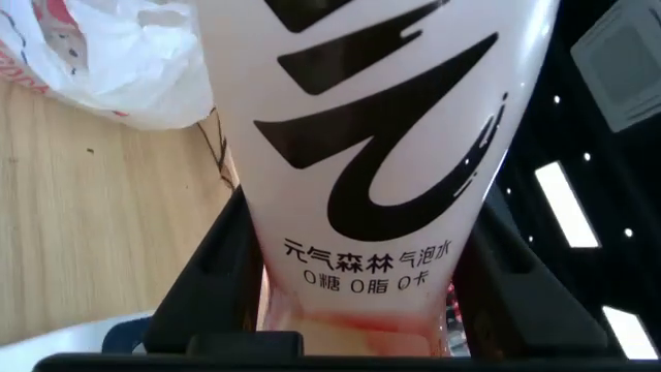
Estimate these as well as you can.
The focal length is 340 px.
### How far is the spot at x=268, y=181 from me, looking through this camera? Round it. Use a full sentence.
From where the picture was taken, the spot at x=268, y=181 is about 7 centimetres away.

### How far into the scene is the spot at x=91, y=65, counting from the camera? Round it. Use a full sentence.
The distance from the camera to the spot at x=91, y=65 comes out to 20 centimetres.

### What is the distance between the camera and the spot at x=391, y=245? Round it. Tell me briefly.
The depth of the spot at x=391, y=245 is 7 centimetres.

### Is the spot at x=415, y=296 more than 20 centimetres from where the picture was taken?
No.

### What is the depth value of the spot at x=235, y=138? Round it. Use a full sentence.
Judging by eye, the spot at x=235, y=138 is 7 centimetres from the camera.

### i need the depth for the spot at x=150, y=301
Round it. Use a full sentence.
The spot at x=150, y=301 appears at a camera distance of 27 centimetres.

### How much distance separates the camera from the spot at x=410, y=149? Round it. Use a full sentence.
Measured from the camera, the spot at x=410, y=149 is 6 centimetres away.

